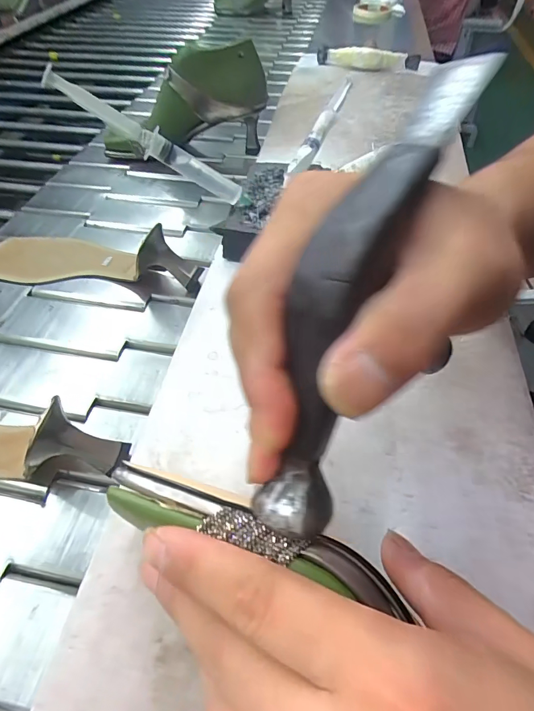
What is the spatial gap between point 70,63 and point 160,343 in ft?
3.059

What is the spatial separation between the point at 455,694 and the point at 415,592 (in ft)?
0.172

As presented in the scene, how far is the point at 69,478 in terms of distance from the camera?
304 millimetres

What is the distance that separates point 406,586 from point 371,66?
817 millimetres

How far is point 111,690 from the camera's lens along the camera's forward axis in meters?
0.181

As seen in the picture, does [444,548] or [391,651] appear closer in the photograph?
[391,651]

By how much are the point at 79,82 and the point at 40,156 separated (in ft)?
1.269

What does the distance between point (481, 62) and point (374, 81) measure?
66.9cm

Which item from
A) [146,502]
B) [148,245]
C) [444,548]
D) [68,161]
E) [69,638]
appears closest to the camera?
[146,502]

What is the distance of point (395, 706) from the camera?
9.5cm

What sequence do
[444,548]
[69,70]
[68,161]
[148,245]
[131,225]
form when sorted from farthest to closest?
[69,70] > [68,161] > [131,225] > [148,245] > [444,548]

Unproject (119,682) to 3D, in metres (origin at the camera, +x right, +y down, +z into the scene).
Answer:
(-0.065, 0.144, 0.183)

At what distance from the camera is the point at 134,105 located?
78.9 centimetres

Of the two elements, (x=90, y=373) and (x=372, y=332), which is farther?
(x=90, y=373)

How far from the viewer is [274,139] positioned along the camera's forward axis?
0.536 m

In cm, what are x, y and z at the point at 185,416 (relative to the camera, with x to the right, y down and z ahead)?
(-5.3, 4.0, 27.2)

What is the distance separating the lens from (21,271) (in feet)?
1.450

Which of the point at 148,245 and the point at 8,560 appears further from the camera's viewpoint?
the point at 148,245

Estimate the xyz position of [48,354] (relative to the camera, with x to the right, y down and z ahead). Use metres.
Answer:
(-0.198, -0.001, 0.377)

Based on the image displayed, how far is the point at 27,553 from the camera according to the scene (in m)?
0.269

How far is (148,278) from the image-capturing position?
449 millimetres

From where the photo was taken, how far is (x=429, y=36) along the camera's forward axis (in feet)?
5.863

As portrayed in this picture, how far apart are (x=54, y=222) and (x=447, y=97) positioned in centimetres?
50.6
